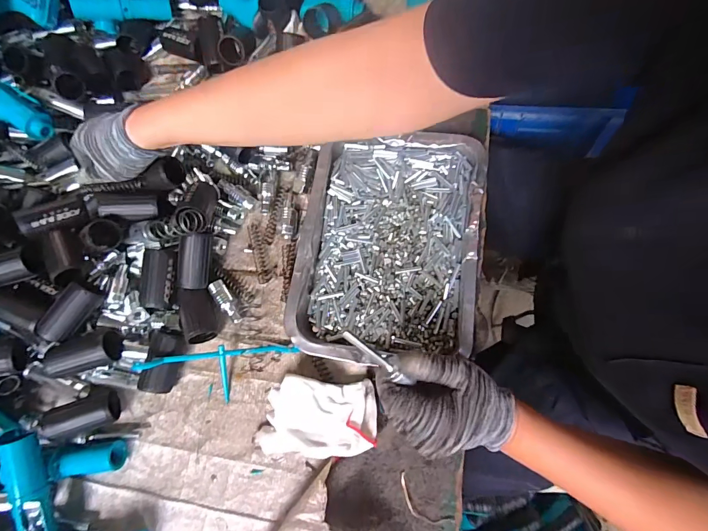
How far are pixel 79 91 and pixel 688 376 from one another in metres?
0.666

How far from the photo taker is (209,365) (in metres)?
0.417

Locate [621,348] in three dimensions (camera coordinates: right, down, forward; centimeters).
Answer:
(20.5, 6.3, 28.6)

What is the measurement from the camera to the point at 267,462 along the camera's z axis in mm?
381

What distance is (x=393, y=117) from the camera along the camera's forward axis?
33.2 centimetres

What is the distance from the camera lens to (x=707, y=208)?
22.0 centimetres

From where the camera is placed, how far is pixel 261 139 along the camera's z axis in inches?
14.43

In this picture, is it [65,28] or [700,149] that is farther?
[65,28]

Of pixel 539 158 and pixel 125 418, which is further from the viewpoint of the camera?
pixel 539 158

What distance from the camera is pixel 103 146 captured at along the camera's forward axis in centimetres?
38.0

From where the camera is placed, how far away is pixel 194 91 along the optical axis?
0.351 m

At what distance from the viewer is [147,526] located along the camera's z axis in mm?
384

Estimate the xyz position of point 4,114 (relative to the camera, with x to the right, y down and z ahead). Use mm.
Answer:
(-417, -180, 447)

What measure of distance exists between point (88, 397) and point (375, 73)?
43.8 cm

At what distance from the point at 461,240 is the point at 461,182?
0.211 feet

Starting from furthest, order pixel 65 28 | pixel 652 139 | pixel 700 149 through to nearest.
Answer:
pixel 65 28 > pixel 652 139 > pixel 700 149

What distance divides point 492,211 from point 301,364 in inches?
16.40

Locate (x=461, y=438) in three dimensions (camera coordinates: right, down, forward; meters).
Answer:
(0.087, 0.141, 0.303)

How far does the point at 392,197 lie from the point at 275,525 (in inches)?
13.98

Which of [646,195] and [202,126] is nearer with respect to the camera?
[646,195]

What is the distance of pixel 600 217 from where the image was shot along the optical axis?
0.957 feet

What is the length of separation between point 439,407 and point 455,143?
275 mm

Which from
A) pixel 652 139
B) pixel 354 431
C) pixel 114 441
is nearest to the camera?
pixel 652 139
